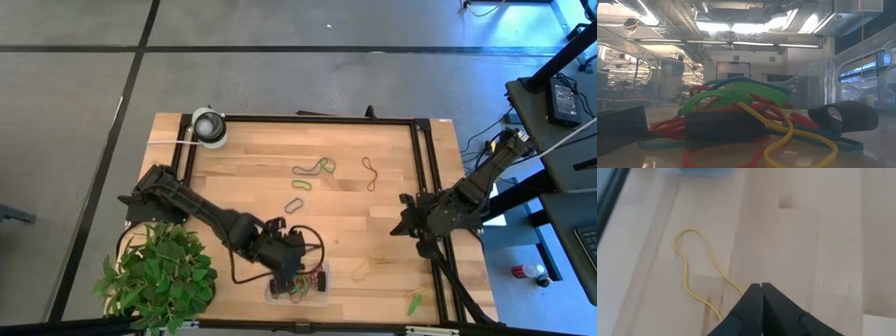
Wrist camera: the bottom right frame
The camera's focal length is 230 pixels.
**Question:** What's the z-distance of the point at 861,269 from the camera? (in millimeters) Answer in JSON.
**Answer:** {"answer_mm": 244}

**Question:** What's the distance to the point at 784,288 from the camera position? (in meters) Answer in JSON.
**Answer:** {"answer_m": 0.244}

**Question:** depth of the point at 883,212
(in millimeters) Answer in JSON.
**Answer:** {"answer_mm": 269}

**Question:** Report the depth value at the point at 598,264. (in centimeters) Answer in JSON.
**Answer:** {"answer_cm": 28.2}

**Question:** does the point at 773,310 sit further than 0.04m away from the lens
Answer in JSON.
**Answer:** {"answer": true}

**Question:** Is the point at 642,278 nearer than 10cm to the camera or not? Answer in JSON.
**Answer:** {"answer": false}

